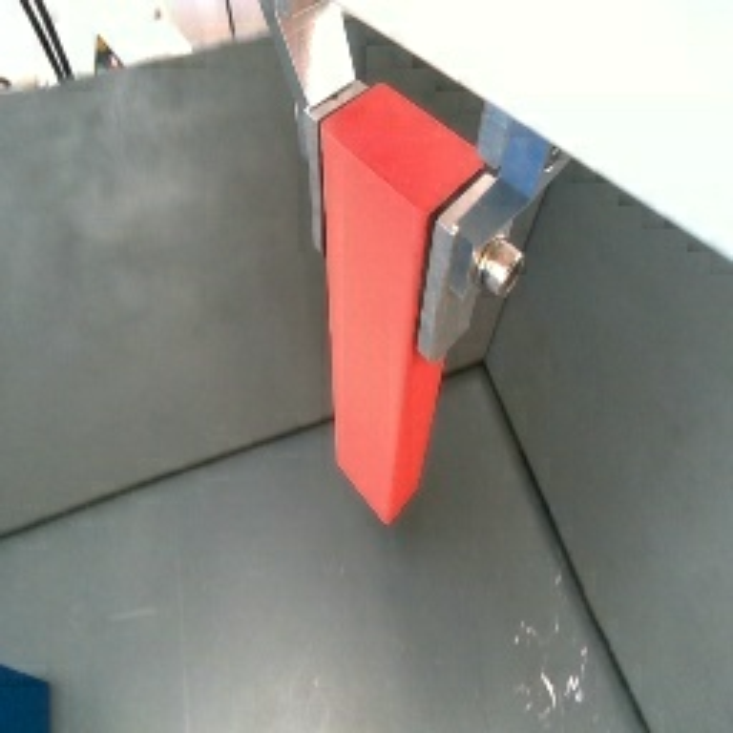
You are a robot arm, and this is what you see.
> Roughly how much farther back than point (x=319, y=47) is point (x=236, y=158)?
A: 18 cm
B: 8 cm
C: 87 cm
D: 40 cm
A
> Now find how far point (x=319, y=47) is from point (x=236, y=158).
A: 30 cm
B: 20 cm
B
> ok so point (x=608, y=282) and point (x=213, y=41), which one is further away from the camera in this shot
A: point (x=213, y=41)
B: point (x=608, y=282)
A
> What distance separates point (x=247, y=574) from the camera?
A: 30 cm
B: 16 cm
A
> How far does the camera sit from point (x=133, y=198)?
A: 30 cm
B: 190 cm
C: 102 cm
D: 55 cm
A
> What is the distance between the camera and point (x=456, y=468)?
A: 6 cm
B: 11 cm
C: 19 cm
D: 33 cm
D
